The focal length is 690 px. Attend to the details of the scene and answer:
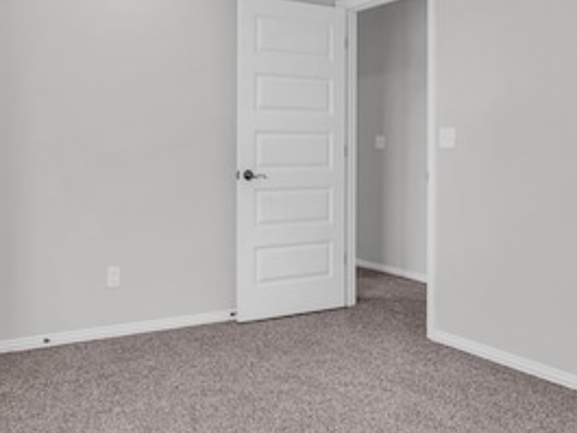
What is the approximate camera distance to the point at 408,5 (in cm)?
585

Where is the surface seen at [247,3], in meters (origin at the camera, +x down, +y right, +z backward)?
(-1.36, -0.26, -4.26)

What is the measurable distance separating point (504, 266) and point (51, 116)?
2.60 metres

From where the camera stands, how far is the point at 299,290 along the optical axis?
15.3 feet

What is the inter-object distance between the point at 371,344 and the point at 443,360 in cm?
44

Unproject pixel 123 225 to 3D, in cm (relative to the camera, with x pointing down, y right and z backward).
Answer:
(4, -98, -410)

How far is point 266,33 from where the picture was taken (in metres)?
4.35

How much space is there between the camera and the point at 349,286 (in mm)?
4874

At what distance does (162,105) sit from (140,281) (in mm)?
1073

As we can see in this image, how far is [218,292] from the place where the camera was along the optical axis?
4462 millimetres

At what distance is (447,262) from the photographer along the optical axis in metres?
4.01

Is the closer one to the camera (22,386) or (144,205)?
(22,386)

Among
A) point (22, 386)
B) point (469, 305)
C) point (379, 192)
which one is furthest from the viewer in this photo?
point (379, 192)

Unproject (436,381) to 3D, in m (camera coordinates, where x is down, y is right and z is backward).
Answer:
(0.77, 0.70, -3.38)

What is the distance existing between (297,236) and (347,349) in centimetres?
97

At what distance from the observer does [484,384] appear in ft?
11.0

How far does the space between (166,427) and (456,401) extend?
4.12 feet

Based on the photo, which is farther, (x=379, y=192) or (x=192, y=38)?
(x=379, y=192)

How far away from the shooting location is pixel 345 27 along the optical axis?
4675 mm

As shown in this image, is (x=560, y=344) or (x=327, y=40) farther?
(x=327, y=40)

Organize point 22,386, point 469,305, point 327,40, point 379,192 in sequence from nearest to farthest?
point 22,386
point 469,305
point 327,40
point 379,192

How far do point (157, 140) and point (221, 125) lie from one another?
17.2 inches

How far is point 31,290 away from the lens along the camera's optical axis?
3.84 metres
